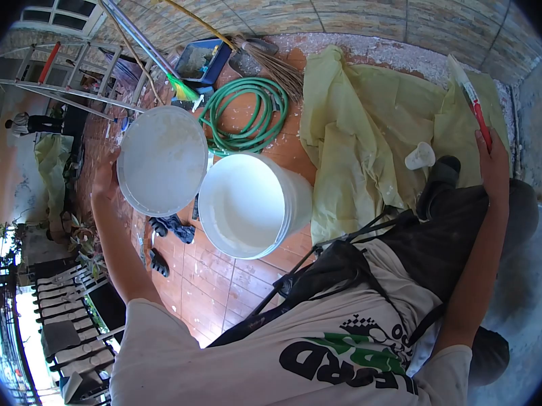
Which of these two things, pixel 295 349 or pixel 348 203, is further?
pixel 348 203

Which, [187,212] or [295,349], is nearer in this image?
[295,349]

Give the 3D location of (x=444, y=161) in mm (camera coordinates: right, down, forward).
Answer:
(717, -180, 622)

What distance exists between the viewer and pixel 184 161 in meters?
0.561

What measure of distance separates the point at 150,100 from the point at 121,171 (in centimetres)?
139.5

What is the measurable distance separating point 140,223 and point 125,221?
300 millimetres

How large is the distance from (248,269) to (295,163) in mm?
571

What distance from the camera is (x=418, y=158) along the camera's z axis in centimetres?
58.7

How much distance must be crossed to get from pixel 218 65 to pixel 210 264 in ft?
3.895

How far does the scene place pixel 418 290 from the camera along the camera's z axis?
0.277 m

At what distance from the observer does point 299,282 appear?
0.382 metres

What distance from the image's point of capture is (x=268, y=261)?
0.957 meters

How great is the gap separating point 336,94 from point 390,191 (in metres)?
0.424

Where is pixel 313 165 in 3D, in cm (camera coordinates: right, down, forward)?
(17.8, -16.0, 85.5)

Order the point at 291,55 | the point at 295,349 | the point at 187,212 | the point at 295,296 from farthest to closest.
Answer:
the point at 187,212 → the point at 291,55 → the point at 295,296 → the point at 295,349

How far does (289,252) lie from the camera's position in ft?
2.981

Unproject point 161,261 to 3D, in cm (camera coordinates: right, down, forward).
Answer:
(-79.8, 41.9, 131.2)

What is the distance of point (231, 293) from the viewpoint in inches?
41.71

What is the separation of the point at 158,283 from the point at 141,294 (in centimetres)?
142.1

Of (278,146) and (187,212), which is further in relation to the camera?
(187,212)

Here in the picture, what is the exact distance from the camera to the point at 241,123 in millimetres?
1013

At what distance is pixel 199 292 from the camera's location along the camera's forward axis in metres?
1.168

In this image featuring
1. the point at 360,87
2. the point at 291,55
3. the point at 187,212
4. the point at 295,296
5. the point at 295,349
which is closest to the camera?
the point at 295,349
